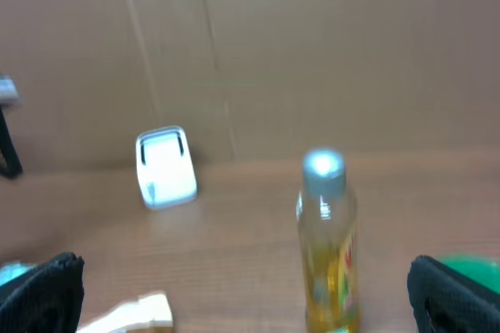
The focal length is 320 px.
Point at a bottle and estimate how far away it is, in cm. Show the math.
Location: (326, 204)
Endpoints: (300, 241), (354, 240)
Size in the image = √((354 − 300)² + (241 − 240)²) = 54 px
Real size ≈ 4.1 cm
Distance from the camera = focal length × real size / size in the image = 320 × 4.1 / 54 = 24.3 cm
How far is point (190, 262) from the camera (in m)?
0.399
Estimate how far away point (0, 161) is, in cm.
32.1
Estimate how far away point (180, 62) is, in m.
0.606
